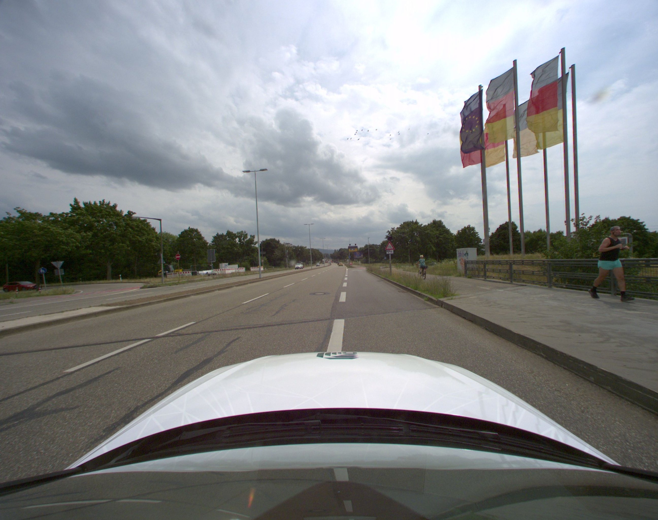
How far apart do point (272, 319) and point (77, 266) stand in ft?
235

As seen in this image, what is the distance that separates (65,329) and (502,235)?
288 feet

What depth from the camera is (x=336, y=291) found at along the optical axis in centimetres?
1277

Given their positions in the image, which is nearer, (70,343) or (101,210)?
(70,343)

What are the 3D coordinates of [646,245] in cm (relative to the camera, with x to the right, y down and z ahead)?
(7212, -297, 5670)

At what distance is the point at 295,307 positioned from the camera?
841cm

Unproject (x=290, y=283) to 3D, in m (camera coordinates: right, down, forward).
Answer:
(-3.20, 1.85, 18.28)

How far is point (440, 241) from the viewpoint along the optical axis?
73.9m

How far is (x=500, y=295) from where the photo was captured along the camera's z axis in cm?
829

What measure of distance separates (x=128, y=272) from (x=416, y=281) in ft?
219

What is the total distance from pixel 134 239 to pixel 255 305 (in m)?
50.4

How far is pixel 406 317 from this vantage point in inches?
261

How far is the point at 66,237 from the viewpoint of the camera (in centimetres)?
3068

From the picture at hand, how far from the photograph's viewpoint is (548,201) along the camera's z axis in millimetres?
28025

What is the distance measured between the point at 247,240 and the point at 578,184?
215 ft

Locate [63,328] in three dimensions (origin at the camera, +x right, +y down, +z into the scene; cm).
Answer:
(-673, 172, 613)

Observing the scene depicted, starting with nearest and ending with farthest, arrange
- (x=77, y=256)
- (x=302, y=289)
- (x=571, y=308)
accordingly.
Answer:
(x=571, y=308), (x=302, y=289), (x=77, y=256)

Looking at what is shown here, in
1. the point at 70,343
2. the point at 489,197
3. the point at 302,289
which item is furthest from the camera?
the point at 489,197

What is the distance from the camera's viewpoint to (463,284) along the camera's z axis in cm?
1198

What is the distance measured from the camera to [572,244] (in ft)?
35.6

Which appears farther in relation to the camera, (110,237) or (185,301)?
(110,237)

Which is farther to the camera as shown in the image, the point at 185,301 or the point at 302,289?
the point at 302,289

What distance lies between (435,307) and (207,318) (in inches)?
272
